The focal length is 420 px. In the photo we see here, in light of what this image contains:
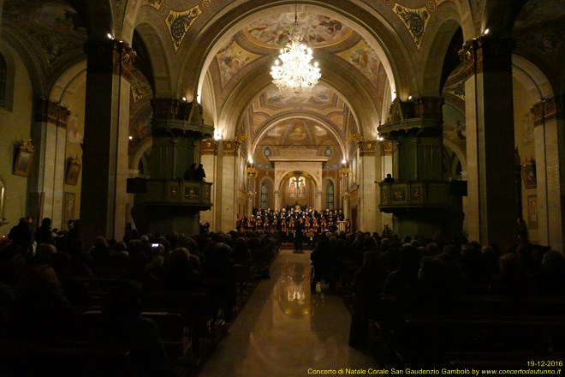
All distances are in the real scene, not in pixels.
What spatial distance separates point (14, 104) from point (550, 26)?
17.2m

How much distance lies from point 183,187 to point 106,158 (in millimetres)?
4295

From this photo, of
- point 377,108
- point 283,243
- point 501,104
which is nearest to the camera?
point 501,104

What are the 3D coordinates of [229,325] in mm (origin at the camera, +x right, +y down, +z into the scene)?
(-756, 1960, 5969)

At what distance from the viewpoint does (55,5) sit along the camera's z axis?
1193cm

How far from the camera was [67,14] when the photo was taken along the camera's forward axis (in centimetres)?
1248

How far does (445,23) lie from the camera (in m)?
12.4

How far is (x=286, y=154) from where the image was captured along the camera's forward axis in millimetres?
37031

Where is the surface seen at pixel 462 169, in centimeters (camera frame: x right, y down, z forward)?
(1009, -108, 2330)

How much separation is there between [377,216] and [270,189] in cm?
1981

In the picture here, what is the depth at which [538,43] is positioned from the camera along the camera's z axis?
535 inches

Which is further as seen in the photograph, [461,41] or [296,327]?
[461,41]

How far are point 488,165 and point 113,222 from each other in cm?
812

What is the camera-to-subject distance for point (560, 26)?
12.9m

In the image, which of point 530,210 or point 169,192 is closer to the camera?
point 169,192

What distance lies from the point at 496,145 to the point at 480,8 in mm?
3083

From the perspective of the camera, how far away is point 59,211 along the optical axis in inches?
602

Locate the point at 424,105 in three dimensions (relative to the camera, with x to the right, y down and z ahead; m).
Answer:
(4.73, -2.76, 13.88)

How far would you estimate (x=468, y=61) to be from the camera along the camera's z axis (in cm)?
925

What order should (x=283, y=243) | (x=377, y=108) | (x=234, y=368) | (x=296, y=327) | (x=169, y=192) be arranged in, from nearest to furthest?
(x=234, y=368)
(x=296, y=327)
(x=169, y=192)
(x=377, y=108)
(x=283, y=243)

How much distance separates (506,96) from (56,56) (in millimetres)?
14040

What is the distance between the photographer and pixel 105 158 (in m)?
9.07
